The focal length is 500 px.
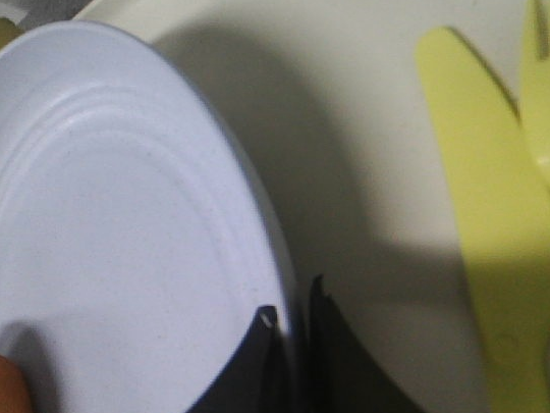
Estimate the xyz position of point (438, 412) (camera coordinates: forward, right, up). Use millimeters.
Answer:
(115, 38, -47)

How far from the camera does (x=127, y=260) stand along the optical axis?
0.168 m

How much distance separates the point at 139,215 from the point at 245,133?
0.149 ft

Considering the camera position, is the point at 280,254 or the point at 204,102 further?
the point at 204,102

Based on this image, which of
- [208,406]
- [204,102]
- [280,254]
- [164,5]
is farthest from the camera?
[164,5]

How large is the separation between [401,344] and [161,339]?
73 millimetres

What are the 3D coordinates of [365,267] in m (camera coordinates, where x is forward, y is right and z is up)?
(0.134, 0.024, -0.016)

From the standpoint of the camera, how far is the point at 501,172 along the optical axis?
0.109 m

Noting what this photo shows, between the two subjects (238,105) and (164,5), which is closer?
(238,105)

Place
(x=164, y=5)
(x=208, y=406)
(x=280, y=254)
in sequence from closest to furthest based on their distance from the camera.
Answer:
(x=208, y=406) < (x=280, y=254) < (x=164, y=5)

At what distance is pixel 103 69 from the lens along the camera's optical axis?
16.5 centimetres

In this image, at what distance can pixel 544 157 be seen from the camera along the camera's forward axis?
0.102m

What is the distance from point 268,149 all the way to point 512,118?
78 mm

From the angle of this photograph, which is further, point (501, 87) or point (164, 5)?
point (164, 5)

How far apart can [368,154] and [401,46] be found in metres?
0.030

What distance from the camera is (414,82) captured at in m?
0.132

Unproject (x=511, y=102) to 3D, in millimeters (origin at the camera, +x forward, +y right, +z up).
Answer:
(110, 52, 23)

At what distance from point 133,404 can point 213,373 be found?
0.035 meters

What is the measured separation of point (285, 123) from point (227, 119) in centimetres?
2.9

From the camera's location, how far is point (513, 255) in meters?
0.105

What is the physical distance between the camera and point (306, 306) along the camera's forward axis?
0.140m

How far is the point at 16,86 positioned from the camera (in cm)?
18.3

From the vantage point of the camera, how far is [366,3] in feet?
0.478
